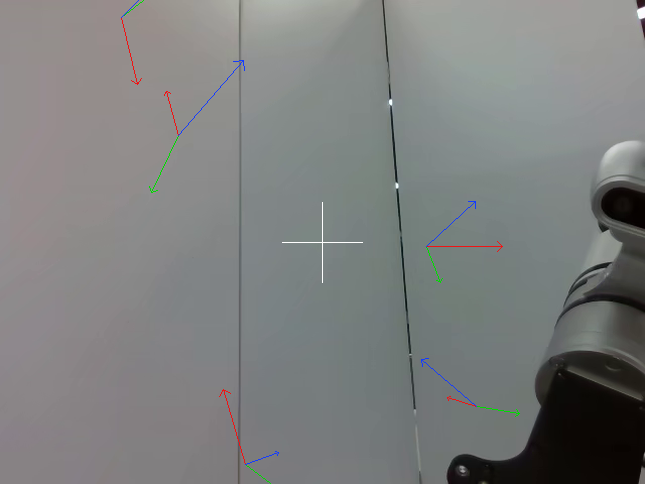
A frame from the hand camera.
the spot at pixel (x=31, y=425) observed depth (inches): 17.2
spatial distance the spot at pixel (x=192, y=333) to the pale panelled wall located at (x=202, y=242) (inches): 3.7
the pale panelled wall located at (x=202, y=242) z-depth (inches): 24.3
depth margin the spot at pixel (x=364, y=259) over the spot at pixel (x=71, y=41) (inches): 14.7
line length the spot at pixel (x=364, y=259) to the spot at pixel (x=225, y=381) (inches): 13.9
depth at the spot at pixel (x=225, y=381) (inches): 23.9
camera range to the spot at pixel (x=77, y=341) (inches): 18.8
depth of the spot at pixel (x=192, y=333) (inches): 22.9
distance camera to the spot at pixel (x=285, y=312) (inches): 28.1
